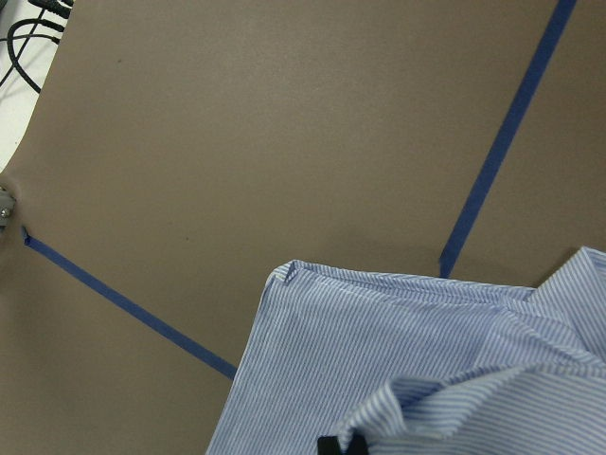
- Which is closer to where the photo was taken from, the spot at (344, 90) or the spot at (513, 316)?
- The spot at (513, 316) is in front.
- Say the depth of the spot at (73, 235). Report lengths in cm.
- Close to 39.1 centimetres.
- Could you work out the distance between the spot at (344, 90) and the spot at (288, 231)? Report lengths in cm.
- Roughly 10.9 centimetres.
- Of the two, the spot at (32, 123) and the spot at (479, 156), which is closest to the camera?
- The spot at (479, 156), it seems.
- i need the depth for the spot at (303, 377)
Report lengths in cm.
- It's roughly 30.4 centimetres from the lens.
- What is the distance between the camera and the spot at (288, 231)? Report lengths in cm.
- Around 32.0 centimetres.
